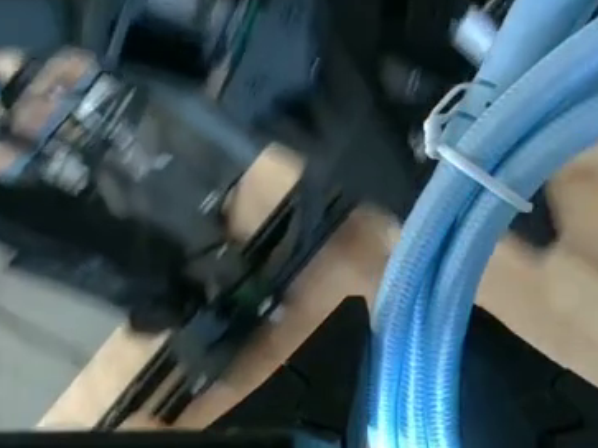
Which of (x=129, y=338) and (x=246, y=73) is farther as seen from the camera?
(x=129, y=338)

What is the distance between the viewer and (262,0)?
15.8cm

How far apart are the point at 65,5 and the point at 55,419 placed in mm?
611

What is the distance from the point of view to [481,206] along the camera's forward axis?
0.08 m

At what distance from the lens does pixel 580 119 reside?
0.07 meters

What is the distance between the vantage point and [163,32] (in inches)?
6.52

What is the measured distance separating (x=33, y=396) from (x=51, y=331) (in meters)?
0.29

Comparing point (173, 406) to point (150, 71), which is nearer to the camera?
point (150, 71)

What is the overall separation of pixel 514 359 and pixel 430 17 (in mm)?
154

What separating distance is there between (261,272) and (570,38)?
1.675 feet

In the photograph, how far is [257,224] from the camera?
24.62 inches

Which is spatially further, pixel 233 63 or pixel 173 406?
pixel 173 406

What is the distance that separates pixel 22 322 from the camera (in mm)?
2780

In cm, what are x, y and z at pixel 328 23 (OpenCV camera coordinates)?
(0.9, -5.7, 15.4)

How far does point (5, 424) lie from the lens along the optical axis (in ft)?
8.09

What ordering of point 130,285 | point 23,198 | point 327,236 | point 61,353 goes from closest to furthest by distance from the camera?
point 23,198 → point 130,285 → point 327,236 → point 61,353

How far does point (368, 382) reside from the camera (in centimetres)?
7.0

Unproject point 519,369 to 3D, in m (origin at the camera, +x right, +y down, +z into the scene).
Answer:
(0.030, 0.020, 0.070)

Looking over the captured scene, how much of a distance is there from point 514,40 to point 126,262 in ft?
1.42

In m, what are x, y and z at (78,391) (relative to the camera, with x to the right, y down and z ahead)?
(-0.276, 0.212, 0.705)

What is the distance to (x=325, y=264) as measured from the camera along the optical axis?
552 millimetres

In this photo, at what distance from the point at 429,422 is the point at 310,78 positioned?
0.11m

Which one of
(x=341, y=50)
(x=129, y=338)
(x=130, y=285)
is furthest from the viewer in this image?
(x=129, y=338)
